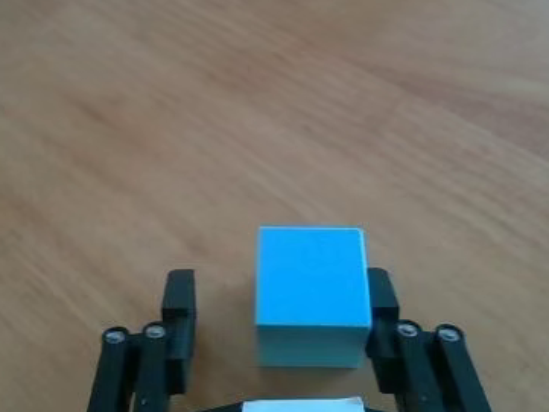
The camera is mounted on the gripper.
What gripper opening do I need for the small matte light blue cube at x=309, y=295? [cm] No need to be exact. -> about 3 centimetres
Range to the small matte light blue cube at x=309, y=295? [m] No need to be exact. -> about 0.16 metres
